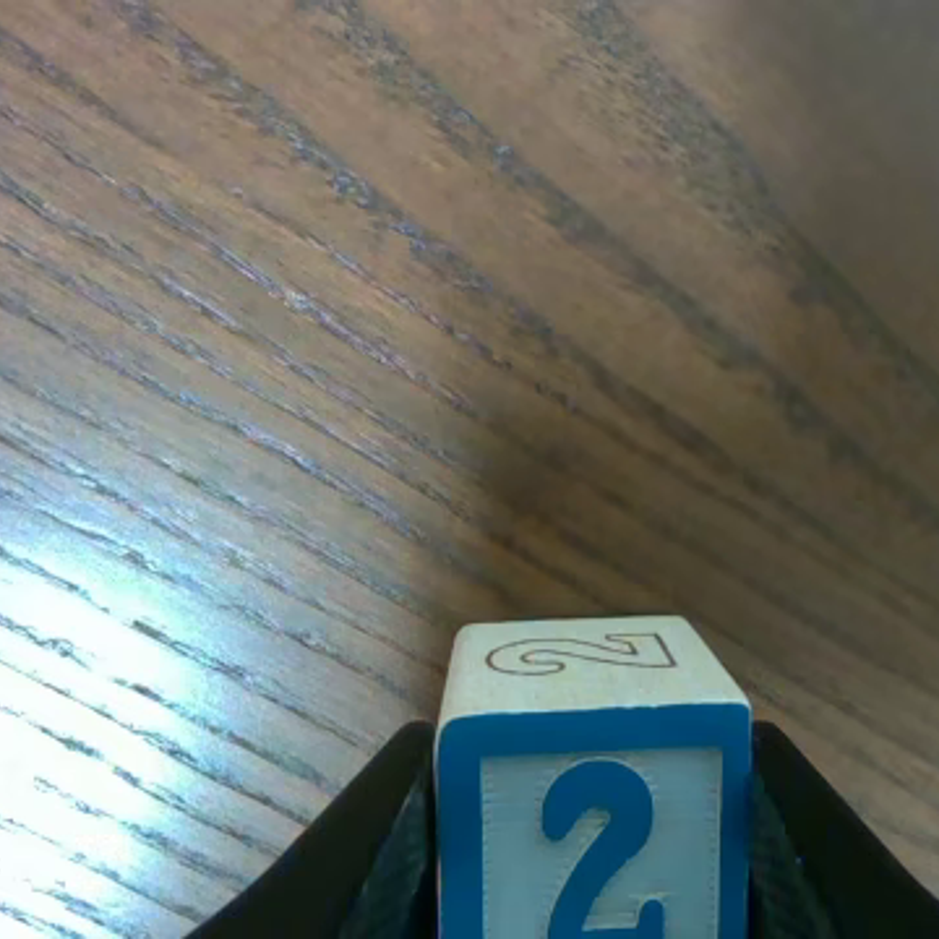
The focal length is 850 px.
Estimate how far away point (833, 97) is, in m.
0.109
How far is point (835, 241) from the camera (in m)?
0.111
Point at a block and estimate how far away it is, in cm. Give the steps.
Pixel: (596, 708)
Opposite edges: (436, 777), (747, 777)
Size in the image = 747 - 436 = 311 px
True size ≈ 3.0 cm
Distance = focal length * true size / size in the image = 850 * 3.0 / 311 = 8.2 cm
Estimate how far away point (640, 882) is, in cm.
8.2
